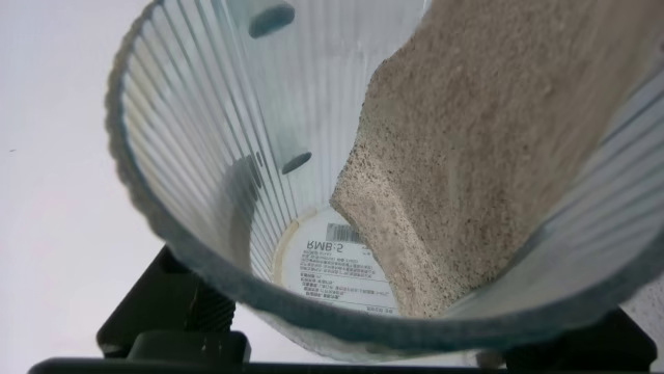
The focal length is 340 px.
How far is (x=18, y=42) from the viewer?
35.0 cm

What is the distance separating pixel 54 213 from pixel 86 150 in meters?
0.071

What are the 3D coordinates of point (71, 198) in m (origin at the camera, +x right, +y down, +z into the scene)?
(-0.256, 0.013, 0.334)

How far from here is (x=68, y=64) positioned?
1.127ft

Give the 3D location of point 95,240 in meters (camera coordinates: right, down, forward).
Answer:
(-0.227, 0.054, 0.328)

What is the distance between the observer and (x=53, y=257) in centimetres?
33.0

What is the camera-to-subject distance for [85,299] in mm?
323

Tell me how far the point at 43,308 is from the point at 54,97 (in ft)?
0.697

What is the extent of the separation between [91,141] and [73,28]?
121mm

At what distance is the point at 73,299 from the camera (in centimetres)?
32.4

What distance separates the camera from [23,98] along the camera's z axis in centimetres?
34.5

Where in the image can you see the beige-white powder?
[489,156]

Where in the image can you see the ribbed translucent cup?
(197, 135)

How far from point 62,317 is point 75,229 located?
0.085 m

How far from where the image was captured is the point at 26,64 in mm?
347

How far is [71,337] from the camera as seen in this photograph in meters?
0.320
